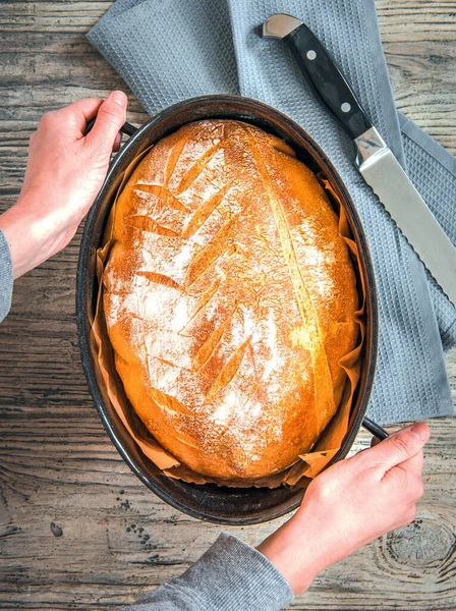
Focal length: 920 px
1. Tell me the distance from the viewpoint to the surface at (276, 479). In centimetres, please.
71.2 cm
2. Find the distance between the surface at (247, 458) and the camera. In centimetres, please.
68.3 cm
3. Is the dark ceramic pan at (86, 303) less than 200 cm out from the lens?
yes
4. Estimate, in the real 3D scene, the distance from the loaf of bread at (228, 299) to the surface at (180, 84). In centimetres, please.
20.9 cm
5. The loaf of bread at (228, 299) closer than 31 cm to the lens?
no
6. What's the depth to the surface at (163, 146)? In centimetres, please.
70.7 cm
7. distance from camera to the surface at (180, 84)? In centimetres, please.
77.2 cm
